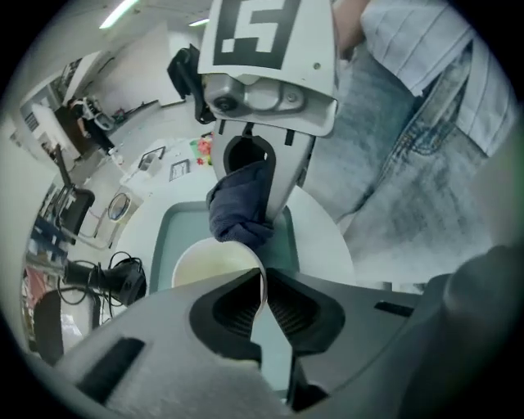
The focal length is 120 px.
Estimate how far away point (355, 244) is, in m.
0.211
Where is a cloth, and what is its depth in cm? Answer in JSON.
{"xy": [235, 201], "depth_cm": 11.3}
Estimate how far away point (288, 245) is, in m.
0.196
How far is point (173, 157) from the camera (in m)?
0.647
